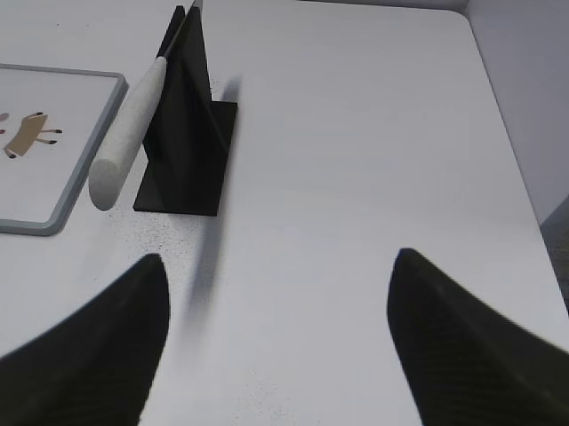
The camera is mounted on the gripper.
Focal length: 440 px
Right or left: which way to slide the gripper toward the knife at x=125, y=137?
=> Left.
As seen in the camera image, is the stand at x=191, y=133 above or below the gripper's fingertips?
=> Above.
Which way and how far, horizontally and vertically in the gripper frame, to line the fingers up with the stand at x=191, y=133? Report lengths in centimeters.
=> Left by 7.8 cm; down by 3.9 cm.
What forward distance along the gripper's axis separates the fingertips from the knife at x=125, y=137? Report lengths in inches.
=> ~6.2 in.
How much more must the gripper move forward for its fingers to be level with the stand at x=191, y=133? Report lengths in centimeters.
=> ~29.0 cm.
